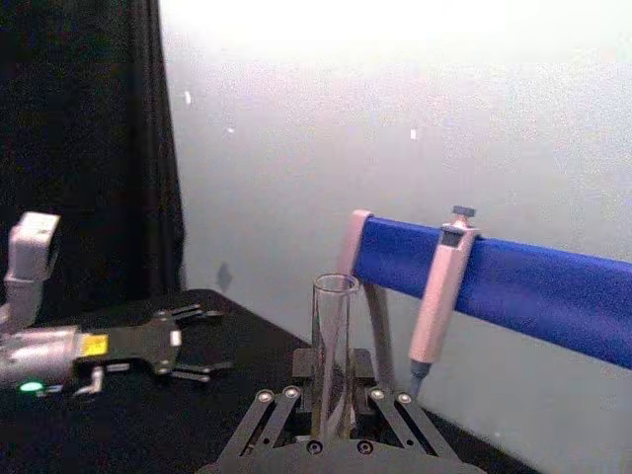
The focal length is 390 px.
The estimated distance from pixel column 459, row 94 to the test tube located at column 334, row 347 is 400 millimetres.
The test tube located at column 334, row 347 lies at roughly 136 millimetres from the camera.
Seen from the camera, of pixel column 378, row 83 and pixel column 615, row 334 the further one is pixel column 378, row 83.
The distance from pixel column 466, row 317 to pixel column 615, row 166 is 223 millimetres.
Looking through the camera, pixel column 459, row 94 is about 442 millimetres away.
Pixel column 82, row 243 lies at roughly 938 millimetres from the camera.
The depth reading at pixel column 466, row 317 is 474 millimetres.
